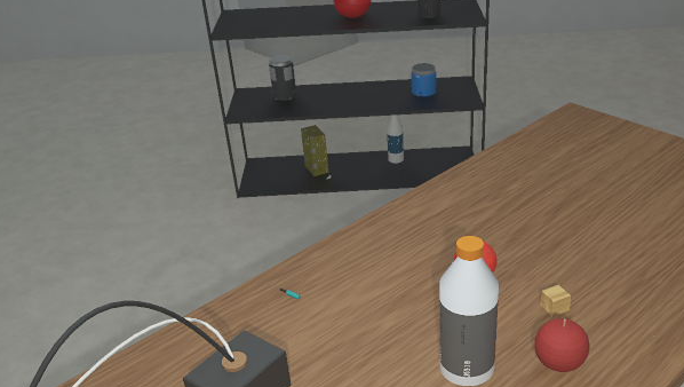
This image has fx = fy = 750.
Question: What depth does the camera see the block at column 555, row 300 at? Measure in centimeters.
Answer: 96.5 cm

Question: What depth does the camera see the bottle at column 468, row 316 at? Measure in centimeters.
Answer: 82.8 cm

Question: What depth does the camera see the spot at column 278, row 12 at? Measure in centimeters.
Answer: 261.6 cm

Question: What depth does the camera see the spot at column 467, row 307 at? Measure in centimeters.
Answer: 82.2 cm

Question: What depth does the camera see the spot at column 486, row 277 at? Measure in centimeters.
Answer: 82.3 cm

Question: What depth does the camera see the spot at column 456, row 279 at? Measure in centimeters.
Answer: 82.4 cm

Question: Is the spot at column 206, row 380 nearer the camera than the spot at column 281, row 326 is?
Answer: yes

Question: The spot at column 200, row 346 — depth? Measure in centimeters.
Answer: 98.6 cm

